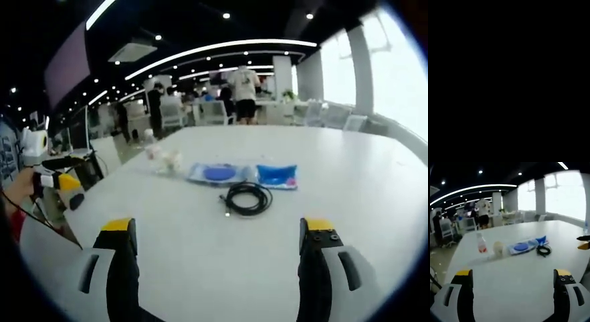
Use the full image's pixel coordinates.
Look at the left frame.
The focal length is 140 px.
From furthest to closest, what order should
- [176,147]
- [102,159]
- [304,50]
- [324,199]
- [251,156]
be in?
[304,50], [102,159], [176,147], [251,156], [324,199]

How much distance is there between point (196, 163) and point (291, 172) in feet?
1.21

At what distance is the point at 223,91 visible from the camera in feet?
8.05

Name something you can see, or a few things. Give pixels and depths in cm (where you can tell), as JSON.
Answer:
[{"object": "coiled black cable", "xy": [247, 198]}, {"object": "white tabletop", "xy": [281, 268], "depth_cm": 17.2}]

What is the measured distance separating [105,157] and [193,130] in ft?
4.95

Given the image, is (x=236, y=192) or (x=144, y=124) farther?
(x=144, y=124)

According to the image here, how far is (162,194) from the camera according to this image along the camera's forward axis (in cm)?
41.4

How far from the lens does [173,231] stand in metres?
0.28

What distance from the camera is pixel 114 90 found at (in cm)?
404.0

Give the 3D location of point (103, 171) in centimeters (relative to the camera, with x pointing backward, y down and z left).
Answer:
(-156.1, 18.4, 161.8)

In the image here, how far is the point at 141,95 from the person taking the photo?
4.72 m

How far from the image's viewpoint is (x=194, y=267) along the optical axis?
0.20 meters

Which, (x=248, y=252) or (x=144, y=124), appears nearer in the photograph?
(x=248, y=252)

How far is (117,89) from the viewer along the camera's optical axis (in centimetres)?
415.5

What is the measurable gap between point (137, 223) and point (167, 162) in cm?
23.7

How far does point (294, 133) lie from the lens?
822mm

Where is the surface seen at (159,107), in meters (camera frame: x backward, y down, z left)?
(-2.886, -1.145, 1.296)

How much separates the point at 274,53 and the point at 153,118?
4765 millimetres
